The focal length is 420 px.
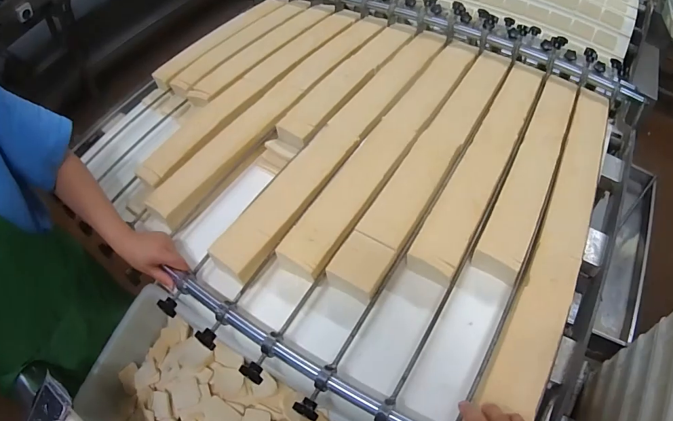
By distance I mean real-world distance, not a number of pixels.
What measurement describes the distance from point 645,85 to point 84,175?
162.6 centimetres

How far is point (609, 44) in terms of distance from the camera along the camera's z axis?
113.8cm

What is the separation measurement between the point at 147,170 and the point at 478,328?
0.690 m

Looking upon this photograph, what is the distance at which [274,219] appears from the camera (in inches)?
27.10

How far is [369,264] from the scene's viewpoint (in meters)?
0.613

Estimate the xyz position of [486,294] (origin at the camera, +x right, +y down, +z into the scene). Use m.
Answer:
(0.230, 0.132, 0.611)

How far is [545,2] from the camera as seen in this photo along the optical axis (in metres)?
1.244

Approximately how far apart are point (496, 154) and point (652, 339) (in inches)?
32.67

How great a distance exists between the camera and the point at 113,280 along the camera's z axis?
81.0cm

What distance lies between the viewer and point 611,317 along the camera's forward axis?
160.7cm

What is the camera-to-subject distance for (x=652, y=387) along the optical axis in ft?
2.649

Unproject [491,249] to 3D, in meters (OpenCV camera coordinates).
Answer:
(0.238, 0.060, 0.610)

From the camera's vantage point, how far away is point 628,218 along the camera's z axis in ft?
6.340

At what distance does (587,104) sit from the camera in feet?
2.646

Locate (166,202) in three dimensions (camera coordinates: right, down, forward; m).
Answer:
(-0.325, -0.015, 0.745)

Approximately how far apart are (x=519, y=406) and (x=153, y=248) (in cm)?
59.7

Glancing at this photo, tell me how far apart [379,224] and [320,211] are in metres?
0.103
